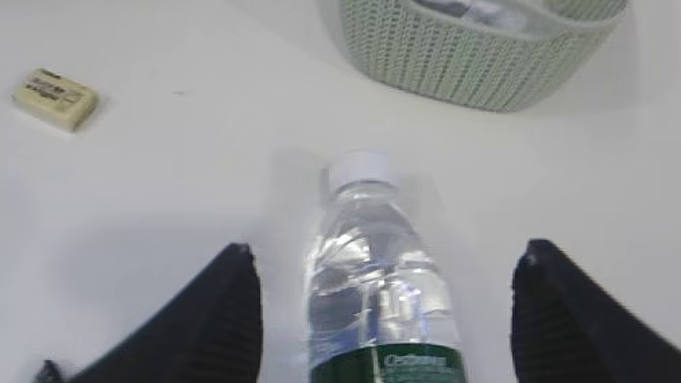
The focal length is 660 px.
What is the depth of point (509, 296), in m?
0.32
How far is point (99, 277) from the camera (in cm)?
29.0
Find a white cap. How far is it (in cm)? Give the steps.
Position in the image: (359, 166)
Opposite edges: (328, 174), (390, 167)
Size in pixels = √((390 - 328)² + (174 - 167)²) = 62 px
Real size ≈ 2.9 cm
Distance = focal length · real size / size in pixels = 660 · 2.9 / 62 = 30.9 cm
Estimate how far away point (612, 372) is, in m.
0.08
